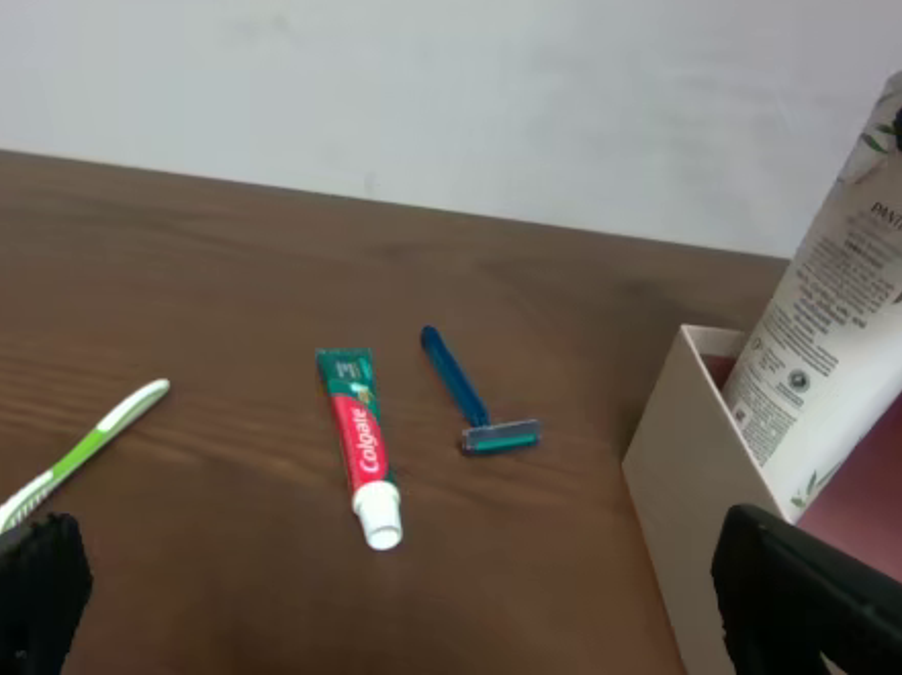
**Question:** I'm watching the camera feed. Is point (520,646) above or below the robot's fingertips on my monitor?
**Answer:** below

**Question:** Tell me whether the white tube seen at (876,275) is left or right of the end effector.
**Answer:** right

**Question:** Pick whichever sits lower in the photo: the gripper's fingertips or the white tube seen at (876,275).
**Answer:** the gripper's fingertips

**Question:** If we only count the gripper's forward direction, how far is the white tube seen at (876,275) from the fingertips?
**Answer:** 13.4 centimetres

